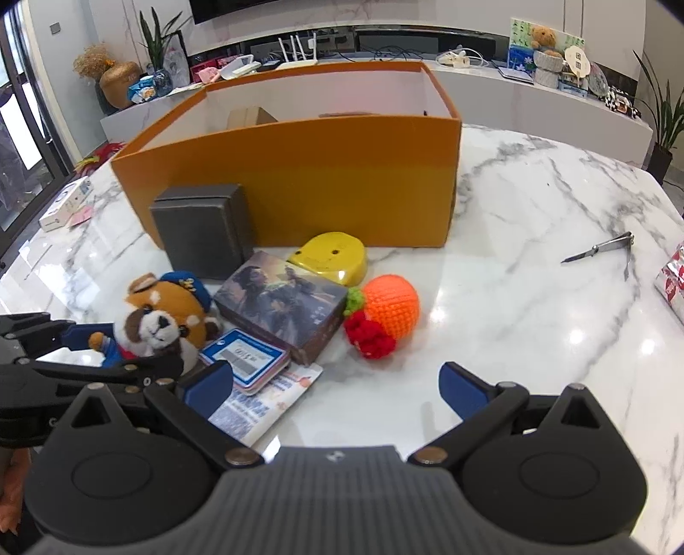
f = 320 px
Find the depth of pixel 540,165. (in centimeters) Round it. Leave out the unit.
35
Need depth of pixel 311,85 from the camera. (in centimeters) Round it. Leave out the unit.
34
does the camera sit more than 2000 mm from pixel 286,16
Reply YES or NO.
NO
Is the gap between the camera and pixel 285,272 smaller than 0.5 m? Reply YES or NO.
YES
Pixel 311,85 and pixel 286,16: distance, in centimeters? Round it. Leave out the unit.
147
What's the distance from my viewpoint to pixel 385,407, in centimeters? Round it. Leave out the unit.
19
